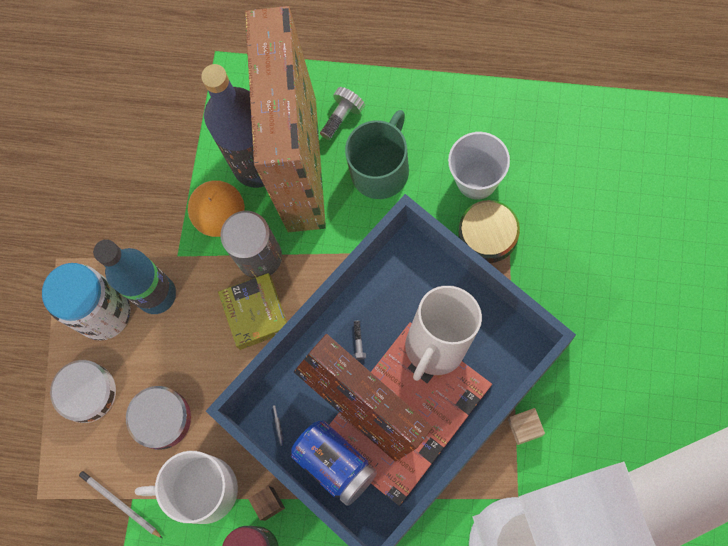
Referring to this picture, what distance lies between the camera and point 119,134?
2.50 metres

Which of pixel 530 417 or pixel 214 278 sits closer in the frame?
pixel 530 417

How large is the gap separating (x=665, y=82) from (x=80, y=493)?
1668mm

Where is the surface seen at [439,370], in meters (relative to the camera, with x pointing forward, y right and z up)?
(1.388, 0.101, -0.132)

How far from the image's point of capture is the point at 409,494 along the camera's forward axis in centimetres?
139.0

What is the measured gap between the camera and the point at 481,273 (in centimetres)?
141.3

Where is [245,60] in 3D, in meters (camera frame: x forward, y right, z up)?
(1.572, -0.181, 0.325)

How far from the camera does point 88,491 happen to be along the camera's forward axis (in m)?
1.43

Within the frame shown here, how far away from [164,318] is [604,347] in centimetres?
62.2

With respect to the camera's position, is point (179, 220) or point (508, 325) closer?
point (508, 325)

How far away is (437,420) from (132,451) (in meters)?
0.43

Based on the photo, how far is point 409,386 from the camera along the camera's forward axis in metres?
1.41

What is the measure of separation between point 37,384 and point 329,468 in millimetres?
1245

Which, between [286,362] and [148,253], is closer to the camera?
[286,362]

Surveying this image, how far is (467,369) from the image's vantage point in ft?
4.63

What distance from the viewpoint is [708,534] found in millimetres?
1353

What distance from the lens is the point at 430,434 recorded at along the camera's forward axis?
1394 mm
